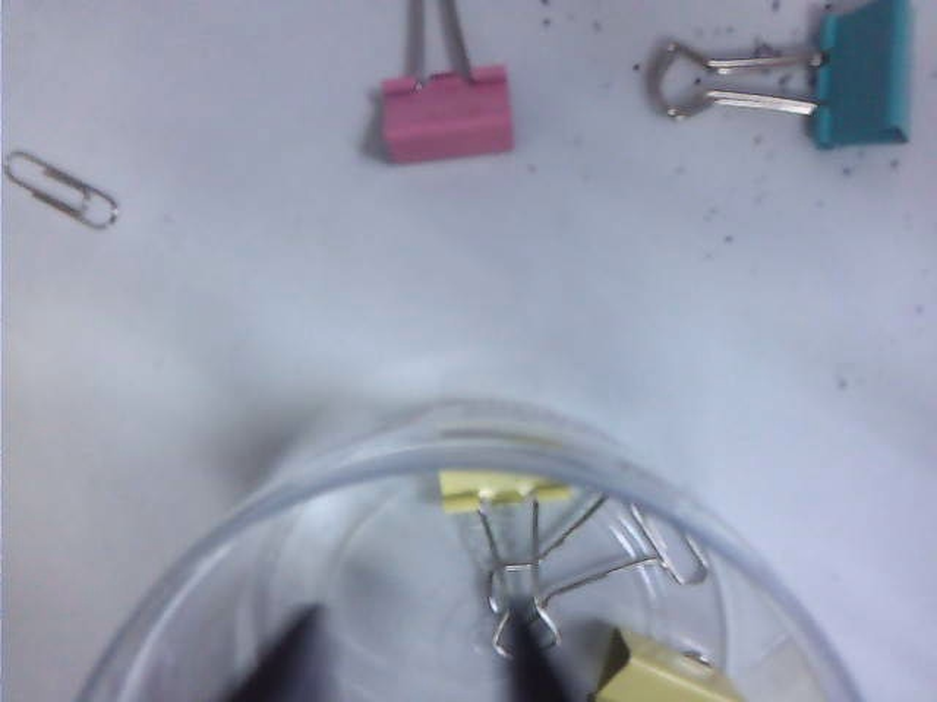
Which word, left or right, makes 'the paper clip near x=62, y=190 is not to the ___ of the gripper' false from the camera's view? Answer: left
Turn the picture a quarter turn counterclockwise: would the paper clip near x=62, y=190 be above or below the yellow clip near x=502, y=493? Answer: below
